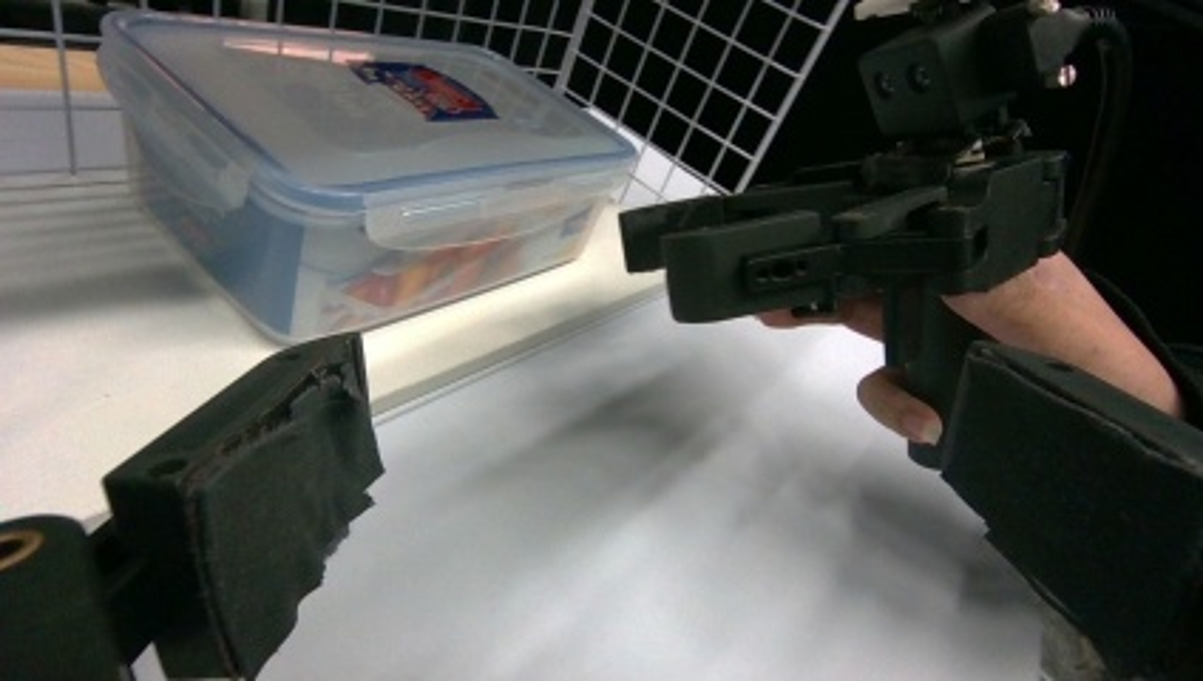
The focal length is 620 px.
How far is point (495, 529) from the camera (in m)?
0.21
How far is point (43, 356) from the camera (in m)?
0.18
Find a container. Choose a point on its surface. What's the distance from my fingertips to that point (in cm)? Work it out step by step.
Where the fingertips would meet: at (653, 381), depth ≈ 11.4 cm
Container: at (356, 157), depth ≈ 19.9 cm
Forward = object depth - fingertip depth = 19.9 - 11.4 = 8.5 cm
Right of the fingertips ≈ -8.9 cm
Down from the fingertips ≈ -6.7 cm
Straight-line distance = √(forward² + right² + down²) = √(8.5² + (-8.9)² + (-6.7)²) = 14.0 cm
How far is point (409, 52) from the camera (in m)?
0.29
